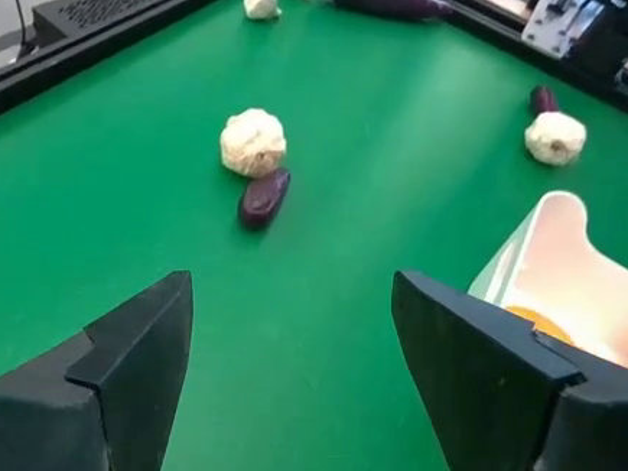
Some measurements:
Operator: How far is the whitish garlic-like bulb displaced sideways from the gripper fingers? Give it in mm.
Robot: Left by 8 millimetres.
Operator: With a tolerance of 14 millimetres, is the gripper pointed at the small dark purple vegetable? Answer yes or no.
Robot: No.
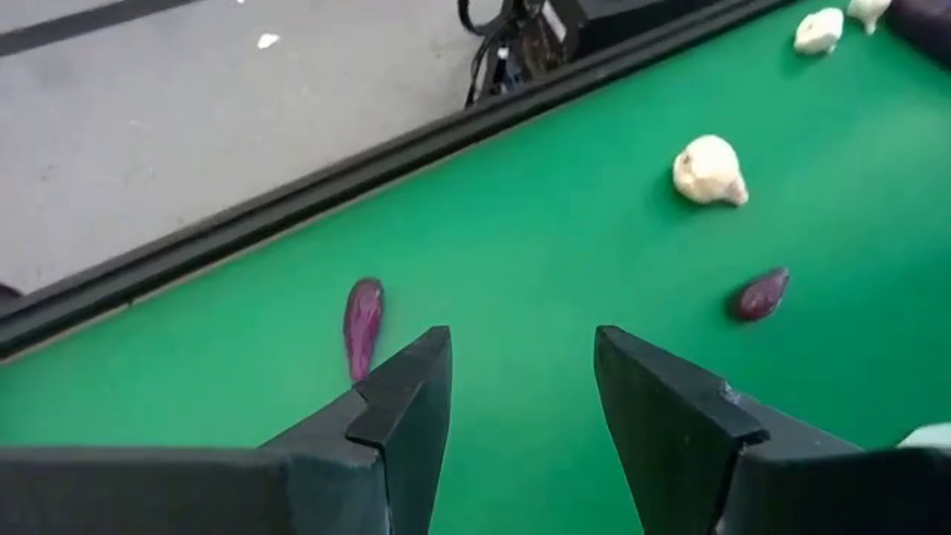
Operator: How far is the purple vegetable located at (364, 326) displaced sideways from the gripper fingers? Give it in mm.
Robot: Left by 76 millimetres.
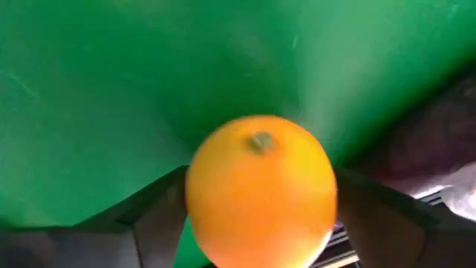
Operator: How far is the orange displaced sideways from the gripper fingers? Give it in mm.
Robot: Left by 4 millimetres.
